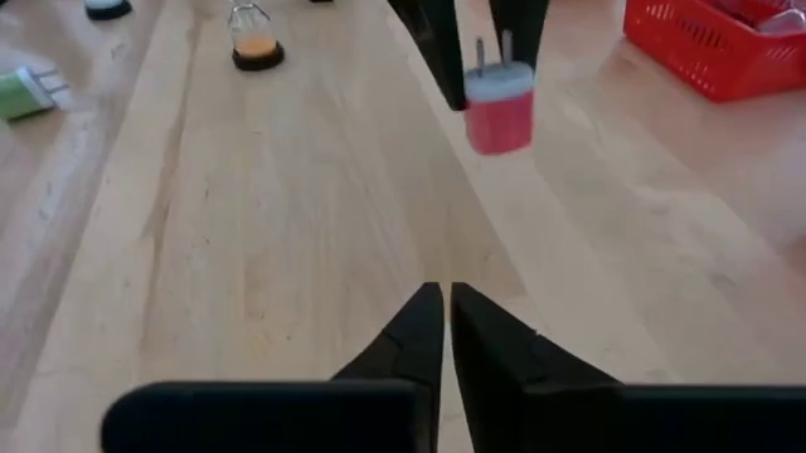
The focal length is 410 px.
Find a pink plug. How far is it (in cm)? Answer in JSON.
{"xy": [499, 83], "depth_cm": 17.7}
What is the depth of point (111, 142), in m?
0.297
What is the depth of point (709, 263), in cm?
21.3
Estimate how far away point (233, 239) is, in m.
0.233
